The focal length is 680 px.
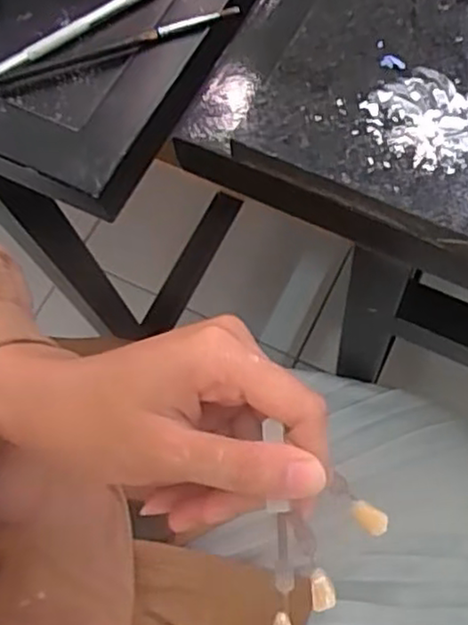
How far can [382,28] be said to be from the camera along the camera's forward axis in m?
0.331

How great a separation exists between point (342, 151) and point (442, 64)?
7.2cm

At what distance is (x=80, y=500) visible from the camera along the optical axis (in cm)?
40.1

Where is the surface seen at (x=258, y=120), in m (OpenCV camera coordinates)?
(0.013, -0.091, 0.316)

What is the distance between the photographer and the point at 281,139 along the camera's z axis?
1.026 ft

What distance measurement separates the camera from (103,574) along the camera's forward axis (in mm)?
404

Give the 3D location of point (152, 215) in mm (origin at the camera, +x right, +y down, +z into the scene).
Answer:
(-115, -149, 1039)

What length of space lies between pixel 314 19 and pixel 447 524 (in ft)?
1.414

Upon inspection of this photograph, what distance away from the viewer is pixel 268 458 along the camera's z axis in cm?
24.7

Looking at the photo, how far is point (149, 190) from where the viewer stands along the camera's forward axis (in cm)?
101.6

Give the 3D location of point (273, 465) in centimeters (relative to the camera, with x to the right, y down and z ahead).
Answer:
(1.6, 5.3, 24.6)

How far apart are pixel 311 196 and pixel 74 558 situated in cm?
23.4

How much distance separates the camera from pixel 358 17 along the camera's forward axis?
33.6 centimetres

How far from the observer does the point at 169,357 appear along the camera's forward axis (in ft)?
0.845

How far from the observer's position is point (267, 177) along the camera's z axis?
0.332 metres

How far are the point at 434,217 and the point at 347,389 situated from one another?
28.0cm

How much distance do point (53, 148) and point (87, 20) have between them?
94mm

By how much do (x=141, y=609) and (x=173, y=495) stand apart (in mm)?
184
